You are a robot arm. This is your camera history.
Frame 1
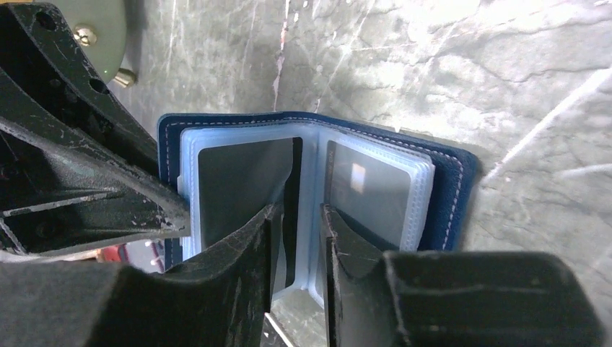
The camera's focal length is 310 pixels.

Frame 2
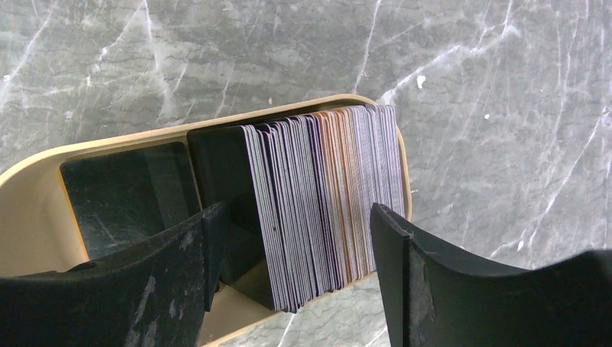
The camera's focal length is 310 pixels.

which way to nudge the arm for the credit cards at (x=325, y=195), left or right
Right
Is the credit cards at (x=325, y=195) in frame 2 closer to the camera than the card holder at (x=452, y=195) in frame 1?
No
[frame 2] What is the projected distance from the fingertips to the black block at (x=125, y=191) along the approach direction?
Approximately 8 millimeters
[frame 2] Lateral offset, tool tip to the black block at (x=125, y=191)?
Left by 84 millimeters
